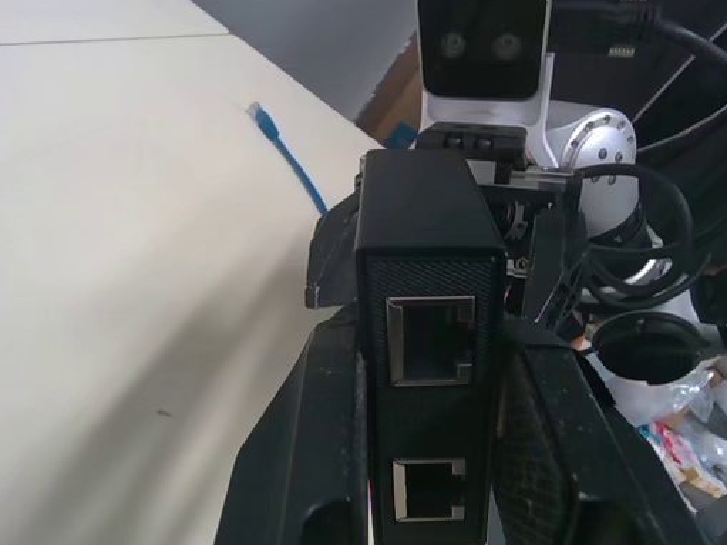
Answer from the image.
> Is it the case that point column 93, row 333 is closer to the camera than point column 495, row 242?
no
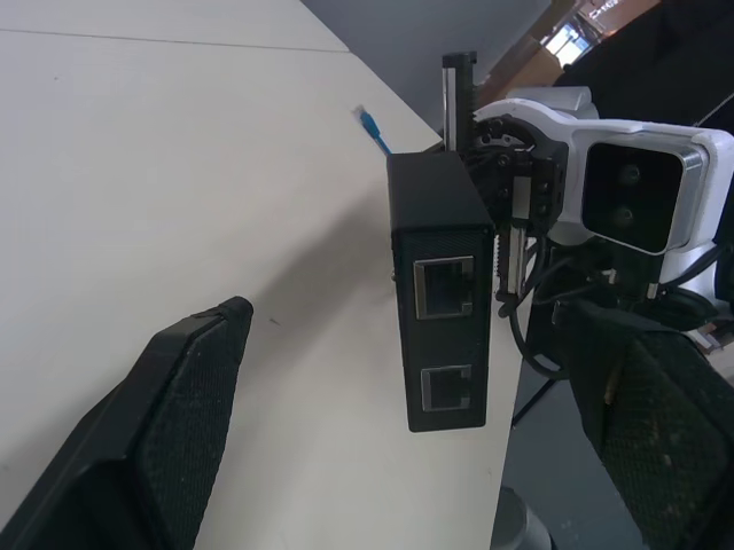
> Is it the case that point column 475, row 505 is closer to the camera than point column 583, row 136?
no
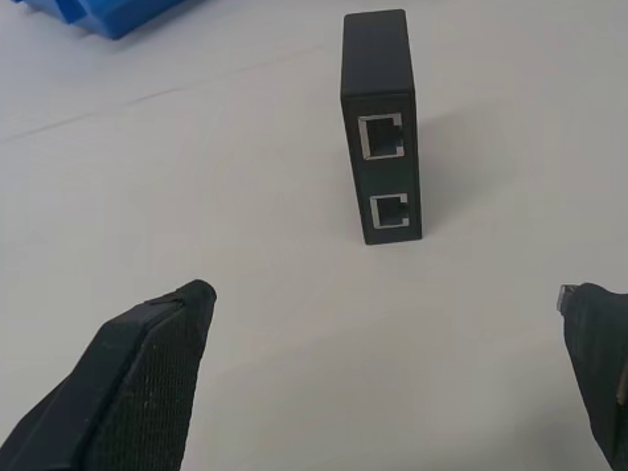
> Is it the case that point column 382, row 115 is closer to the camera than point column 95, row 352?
no
